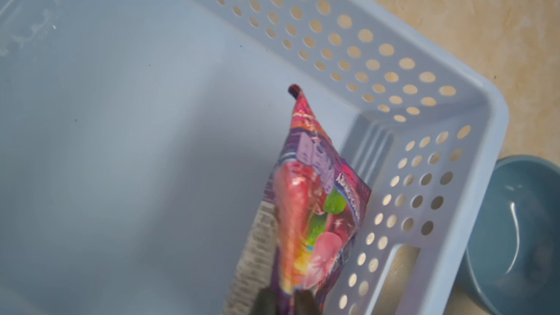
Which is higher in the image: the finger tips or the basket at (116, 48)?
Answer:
In the image, the basket at (116, 48) appears higher than the finger tips.
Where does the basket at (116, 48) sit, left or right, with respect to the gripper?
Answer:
Pretty sure it's left.
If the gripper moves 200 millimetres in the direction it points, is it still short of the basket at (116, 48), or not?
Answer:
no
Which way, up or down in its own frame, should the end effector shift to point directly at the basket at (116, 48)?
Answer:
It's up in the gripper's frame.
